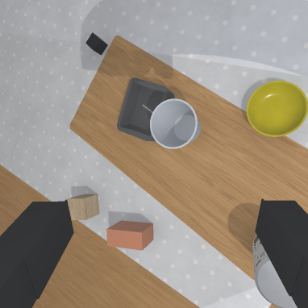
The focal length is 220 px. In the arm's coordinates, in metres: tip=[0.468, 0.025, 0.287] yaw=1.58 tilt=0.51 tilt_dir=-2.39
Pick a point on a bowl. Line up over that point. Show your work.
Bowl: pixel (278, 109)
Spot straight below the gripper: (228, 162)
Error right in the image ≈ 0.083 m
Error up in the image ≈ 0.094 m
Image right, in the arm's axes = (cos(yaw), sin(yaw)) = (cos(1.58), sin(1.58)) = (-0.009, 1.000)
Image up, in the arm's axes = (-sin(yaw), cos(yaw)) = (-1.000, -0.009)
Move = error right × image right + error up × image up = 0.083 × (-0.009, 1.000) + 0.094 × (-1.000, -0.009) = (-0.095, 0.082) m
New position = tip + move = (0.468, 0.025) + (-0.095, 0.082) = (0.373, 0.107) m
Length of the move = √((-0.095)² + 0.082²) = 0.125 m
Lined up before moving (within 0.02 m)? 0.125 ≥ 0.02, so no
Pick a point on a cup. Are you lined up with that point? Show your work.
Cup: pixel (174, 124)
Spot straight below the gripper: (228, 162)
Error right in the image ≈ -0.106 m
Error up in the image ≈ 0.077 m
Image right, in the arm's axes = (cos(yaw), sin(yaw)) = (cos(1.58), sin(1.58)) = (-0.009, 1.000)
Image up, in the arm's axes = (-sin(yaw), cos(yaw)) = (-1.000, -0.009)
Move = error right × image right + error up × image up = -0.106 × (-0.009, 1.000) + 0.077 × (-1.000, -0.009) = (-0.076, -0.107) m
New position = tip + move = (0.468, 0.025) + (-0.076, -0.107) = (0.392, -0.082) m
Length of the move = √((-0.076)² + (-0.107)²) = 0.131 m
Lined up (within 0.02 m)? 0.131 ≥ 0.02, so no
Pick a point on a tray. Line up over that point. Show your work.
Tray: pixel (136, 110)
Spot straight below the gripper: (228, 162)
Error right in the image ≈ -0.195 m
Error up in the image ≈ 0.110 m
Image right, in the arm's axes = (cos(yaw), sin(yaw)) = (cos(1.58), sin(1.58)) = (-0.009, 1.000)
Image up, in the arm's axes = (-sin(yaw), cos(yaw)) = (-1.000, -0.009)
Move = error right × image right + error up × image up = -0.195 × (-0.009, 1.000) + 0.110 × (-1.000, -0.009) = (-0.108, -0.196) m
New position = tip + move = (0.468, 0.025) + (-0.108, -0.196) = (0.360, -0.171) m
Length of the move = √((-0.108)² + (-0.196)²) = 0.224 m
Lined up before moving (within 0.02 m)? 0.224 ≥ 0.02, so no
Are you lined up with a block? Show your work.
Block: pixel (130, 235)
Spot straight below the gripper: (228, 162)
Error right in the image ≈ -0.182 m
Error up in the image ≈ -0.143 m
Image right, in the arm's axes = (cos(yaw), sin(yaw)) = (cos(1.58), sin(1.58)) = (-0.009, 1.000)
Image up, in the arm's axes = (-sin(yaw), cos(yaw)) = (-1.000, -0.009)
Move = error right × image right + error up × image up = -0.182 × (-0.009, 1.000) + (-0.143) × (-1.000, -0.009) = (0.145, -0.181) m
New position = tip + move = (0.468, 0.025) + (0.145, -0.181) = (0.613, -0.156) m
Length of the move = √(0.145² + (-0.181)²) = 0.232 m
Lined up (within 0.02 m)? 0.232 ≥ 0.02, so no
